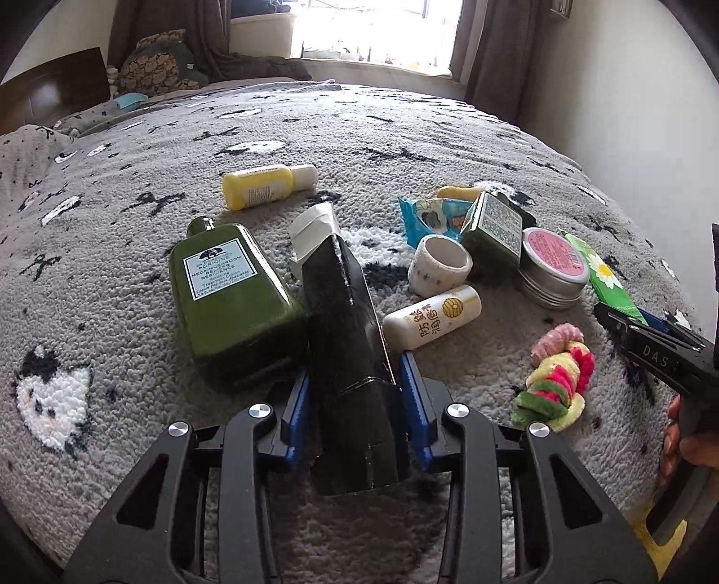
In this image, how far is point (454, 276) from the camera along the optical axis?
14.1cm

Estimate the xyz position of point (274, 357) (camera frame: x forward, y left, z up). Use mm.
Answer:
(101, 33, -26)

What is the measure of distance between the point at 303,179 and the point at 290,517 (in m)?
0.23

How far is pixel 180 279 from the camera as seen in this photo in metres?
0.10

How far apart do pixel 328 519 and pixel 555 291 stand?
0.18 m

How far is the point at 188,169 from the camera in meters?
0.26

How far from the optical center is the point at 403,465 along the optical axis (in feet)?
0.24

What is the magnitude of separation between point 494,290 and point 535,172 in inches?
14.23

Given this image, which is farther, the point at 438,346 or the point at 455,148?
the point at 455,148

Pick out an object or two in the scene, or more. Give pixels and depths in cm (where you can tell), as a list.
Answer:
- small green box (494,229): 15.7 cm
- blue wrapper (427,215): 18.8 cm
- white tape ring (441,265)
- yellow bottle (265,184): 19.2 cm
- grey bedspread (404,134): 38.7 cm
- small white tube (431,316): 12.3 cm

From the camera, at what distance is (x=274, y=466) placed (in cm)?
6.3

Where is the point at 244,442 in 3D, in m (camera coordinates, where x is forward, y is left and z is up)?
(0.062, 0.031, -0.041)

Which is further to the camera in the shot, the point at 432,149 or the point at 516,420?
the point at 432,149

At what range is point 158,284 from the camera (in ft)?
0.44

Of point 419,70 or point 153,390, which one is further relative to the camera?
point 419,70

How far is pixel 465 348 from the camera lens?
0.437ft

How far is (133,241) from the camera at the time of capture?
16.1cm

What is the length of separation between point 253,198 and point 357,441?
18.1cm
